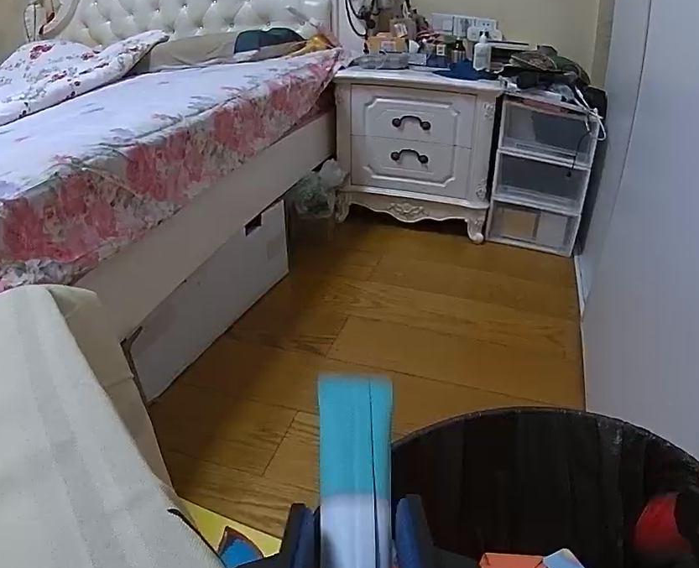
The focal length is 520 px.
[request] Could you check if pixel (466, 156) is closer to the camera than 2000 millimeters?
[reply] Yes
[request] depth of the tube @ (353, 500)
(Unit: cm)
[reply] The camera is 11.2 centimeters from the tube @ (353, 500).
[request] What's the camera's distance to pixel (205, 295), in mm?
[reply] It's roughly 1188 millimeters from the lens.
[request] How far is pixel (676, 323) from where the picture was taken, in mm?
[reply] Pixel (676, 323) sits about 614 millimeters away.
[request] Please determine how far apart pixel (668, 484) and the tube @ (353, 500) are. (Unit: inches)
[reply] They're about 9.7 inches apart.
